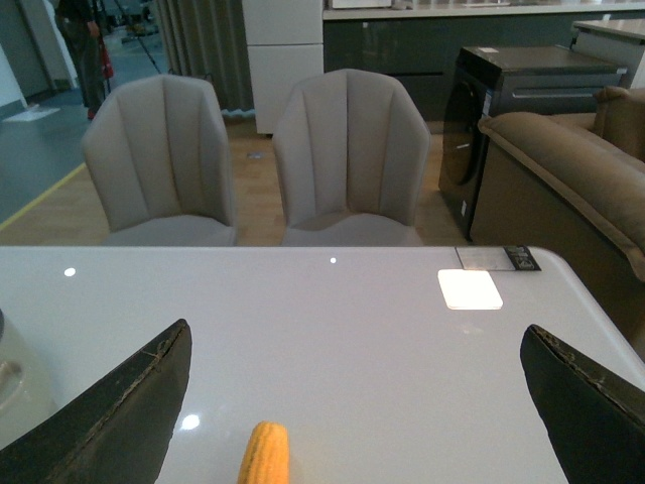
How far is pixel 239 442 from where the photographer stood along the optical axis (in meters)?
0.433

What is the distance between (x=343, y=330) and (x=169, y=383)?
1.705 ft

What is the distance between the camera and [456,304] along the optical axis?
0.636 metres

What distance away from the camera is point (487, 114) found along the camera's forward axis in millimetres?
1746

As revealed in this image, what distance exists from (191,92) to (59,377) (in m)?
0.902

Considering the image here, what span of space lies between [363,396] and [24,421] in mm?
358

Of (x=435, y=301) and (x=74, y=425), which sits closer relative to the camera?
(x=74, y=425)

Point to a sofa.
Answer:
(564, 171)

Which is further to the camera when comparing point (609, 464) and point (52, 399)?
point (52, 399)

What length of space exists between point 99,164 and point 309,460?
45.01 inches

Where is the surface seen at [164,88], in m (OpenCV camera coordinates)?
(-0.467, -0.469, 1.178)

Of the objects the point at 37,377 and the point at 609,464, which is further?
the point at 37,377

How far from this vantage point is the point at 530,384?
9.8cm

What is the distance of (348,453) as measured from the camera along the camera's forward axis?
0.427 m

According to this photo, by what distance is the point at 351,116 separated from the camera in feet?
3.858

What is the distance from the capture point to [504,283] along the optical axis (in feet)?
2.221

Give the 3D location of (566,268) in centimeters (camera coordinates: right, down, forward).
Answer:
(43.8, 3.9, 71.4)

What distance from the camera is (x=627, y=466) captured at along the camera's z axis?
0.070m
